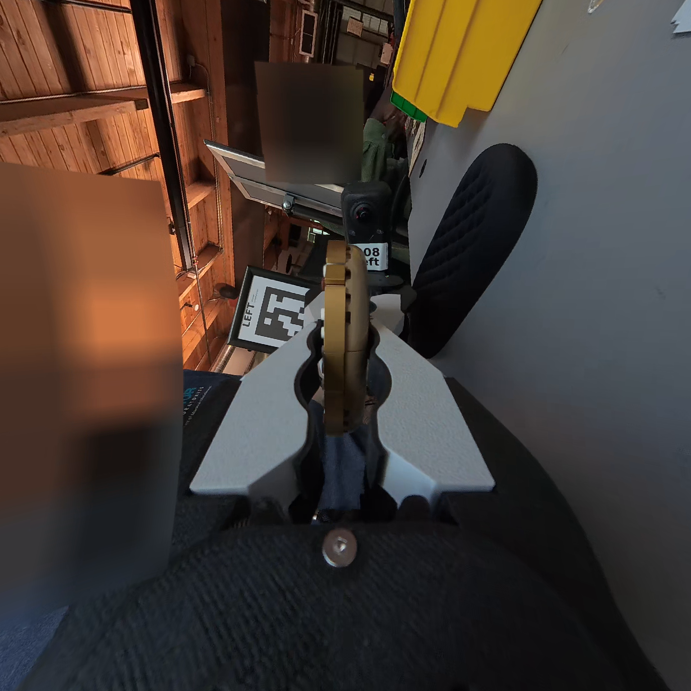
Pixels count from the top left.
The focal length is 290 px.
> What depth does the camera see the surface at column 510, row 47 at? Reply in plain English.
From where the picture was taken, the surface at column 510, row 47 is about 25.5 cm away.
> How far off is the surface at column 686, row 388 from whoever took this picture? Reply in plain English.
The distance from the camera to the surface at column 686, row 388 is 8.6 cm.
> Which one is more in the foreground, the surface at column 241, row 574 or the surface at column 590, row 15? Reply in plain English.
Of the surface at column 241, row 574 and the surface at column 590, row 15, the lower depth value goes to the surface at column 241, row 574.
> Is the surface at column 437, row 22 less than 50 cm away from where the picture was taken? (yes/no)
yes
